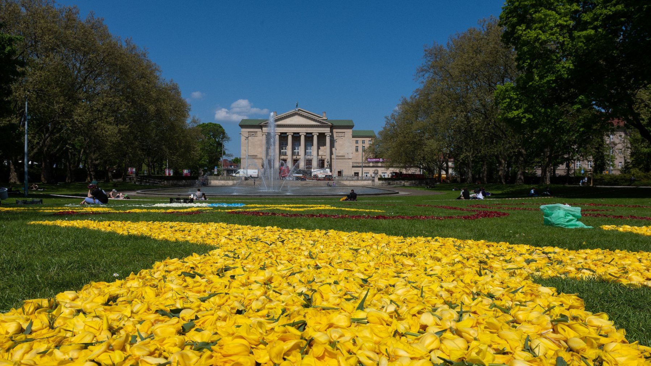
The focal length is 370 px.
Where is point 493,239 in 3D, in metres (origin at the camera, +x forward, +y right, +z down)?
(7.27, 3.34, 1.12)

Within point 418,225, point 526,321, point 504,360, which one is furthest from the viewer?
point 418,225

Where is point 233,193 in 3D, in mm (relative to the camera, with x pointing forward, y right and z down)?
(30609, -7715, 879)

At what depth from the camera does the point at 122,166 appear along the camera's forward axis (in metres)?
58.8

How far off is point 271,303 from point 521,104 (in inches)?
961

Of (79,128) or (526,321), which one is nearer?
(526,321)

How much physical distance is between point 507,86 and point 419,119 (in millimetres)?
27912

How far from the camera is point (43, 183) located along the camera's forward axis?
36.9 meters

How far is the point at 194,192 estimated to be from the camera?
3319 centimetres

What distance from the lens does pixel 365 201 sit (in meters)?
20.5

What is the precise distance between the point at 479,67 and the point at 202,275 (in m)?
35.5

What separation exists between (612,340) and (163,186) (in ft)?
178

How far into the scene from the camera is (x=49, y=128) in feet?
113

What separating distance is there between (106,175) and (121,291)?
5678 centimetres

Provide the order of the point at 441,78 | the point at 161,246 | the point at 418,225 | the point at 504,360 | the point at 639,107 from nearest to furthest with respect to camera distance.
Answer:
the point at 504,360
the point at 161,246
the point at 418,225
the point at 639,107
the point at 441,78

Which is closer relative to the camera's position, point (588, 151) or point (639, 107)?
point (639, 107)

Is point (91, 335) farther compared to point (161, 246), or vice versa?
point (161, 246)

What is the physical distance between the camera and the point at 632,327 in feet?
8.81

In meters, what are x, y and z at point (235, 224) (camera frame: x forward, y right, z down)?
(9.14, -2.26, 1.04)

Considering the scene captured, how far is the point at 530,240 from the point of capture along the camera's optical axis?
7.04 m

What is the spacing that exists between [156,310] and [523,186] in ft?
114

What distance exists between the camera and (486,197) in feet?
84.0

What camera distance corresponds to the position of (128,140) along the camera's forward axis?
38.4 metres
